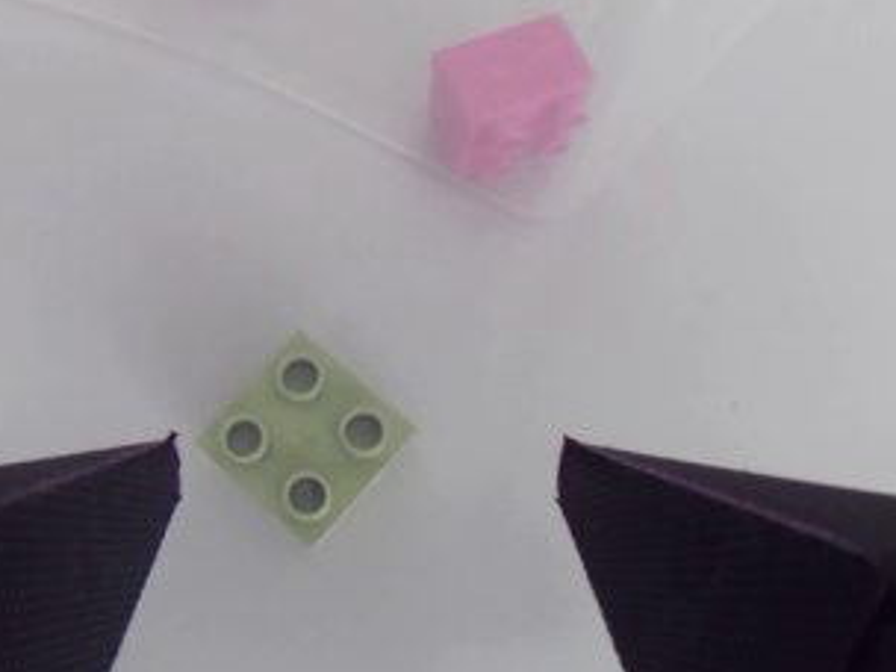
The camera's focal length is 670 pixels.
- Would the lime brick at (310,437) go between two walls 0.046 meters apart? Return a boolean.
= True
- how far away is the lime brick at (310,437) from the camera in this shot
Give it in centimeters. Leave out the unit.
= 12.5
